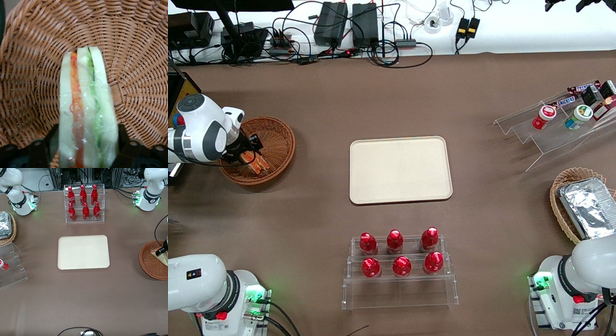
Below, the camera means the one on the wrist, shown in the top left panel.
TCP line-up move for the wrapped triangular white-bread sandwich at (86,115):
Left 0.0 in, then up 1.2 in.
